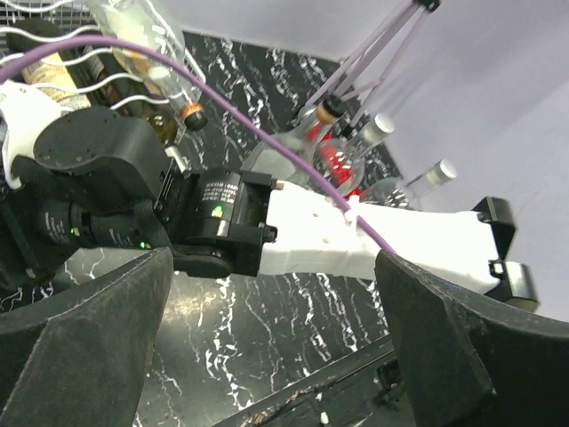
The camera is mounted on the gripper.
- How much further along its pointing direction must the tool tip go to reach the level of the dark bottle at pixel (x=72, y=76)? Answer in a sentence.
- In the gripper's forward direction, the gap from the tips to the dark bottle at pixel (x=72, y=76) measures 34.1 centimeters.
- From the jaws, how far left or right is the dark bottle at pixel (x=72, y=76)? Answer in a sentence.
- The left/right gap between the gripper fingers and the dark bottle at pixel (x=72, y=76) measures 26.5 centimeters left.
